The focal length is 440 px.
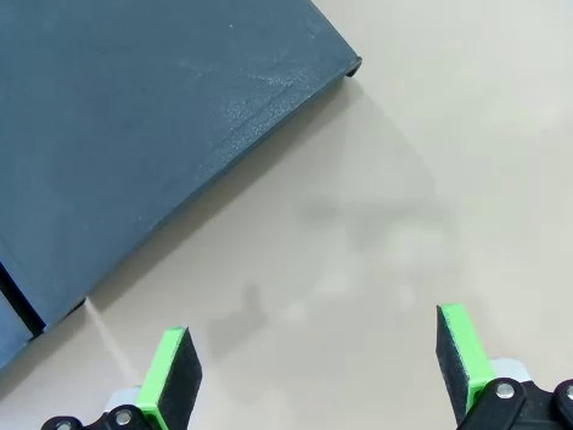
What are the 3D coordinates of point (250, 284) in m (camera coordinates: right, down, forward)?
(-0.021, 0.040, 0.254)

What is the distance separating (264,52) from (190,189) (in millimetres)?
70

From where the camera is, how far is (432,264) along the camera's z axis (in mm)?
233

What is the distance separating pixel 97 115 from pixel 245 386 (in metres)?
0.173

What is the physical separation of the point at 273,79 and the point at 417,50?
10.5 centimetres

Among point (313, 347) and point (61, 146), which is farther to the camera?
point (313, 347)

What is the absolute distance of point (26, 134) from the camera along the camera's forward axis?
20.2 centimetres

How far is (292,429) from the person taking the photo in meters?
0.243

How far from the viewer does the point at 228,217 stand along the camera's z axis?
25.9 centimetres

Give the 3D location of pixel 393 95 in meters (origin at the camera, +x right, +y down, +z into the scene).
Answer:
(0.062, -0.069, 0.244)

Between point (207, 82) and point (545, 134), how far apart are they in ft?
0.623

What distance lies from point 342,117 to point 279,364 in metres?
0.148

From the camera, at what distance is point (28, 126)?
0.201 m

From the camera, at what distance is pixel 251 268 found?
254mm

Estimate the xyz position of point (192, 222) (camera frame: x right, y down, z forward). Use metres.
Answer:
(-0.057, 0.005, 0.263)

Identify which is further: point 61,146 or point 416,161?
point 416,161

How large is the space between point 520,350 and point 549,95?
0.494 ft

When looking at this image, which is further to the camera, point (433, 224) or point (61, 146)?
point (433, 224)

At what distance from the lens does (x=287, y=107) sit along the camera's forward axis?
0.192m

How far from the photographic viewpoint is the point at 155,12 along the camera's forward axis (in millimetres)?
190

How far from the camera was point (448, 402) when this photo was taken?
0.226m
